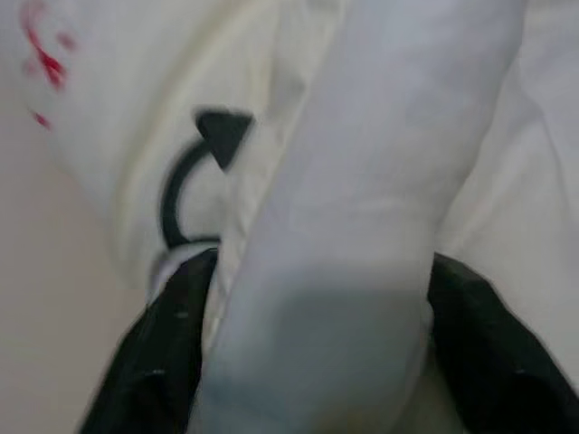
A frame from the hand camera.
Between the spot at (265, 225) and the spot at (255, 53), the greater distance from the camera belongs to the spot at (255, 53).
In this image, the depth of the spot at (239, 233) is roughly 7.7 cm.
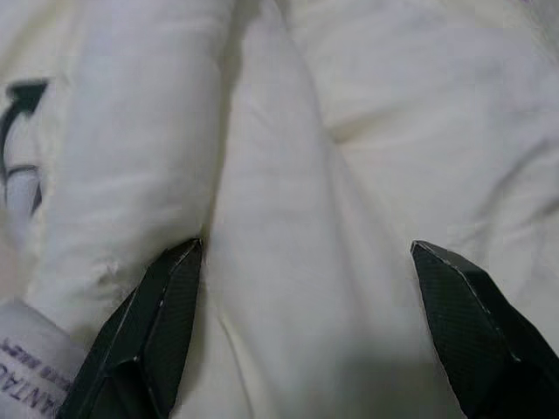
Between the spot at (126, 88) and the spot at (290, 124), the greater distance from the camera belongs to the spot at (290, 124).
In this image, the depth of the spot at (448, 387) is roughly 9.5 cm.
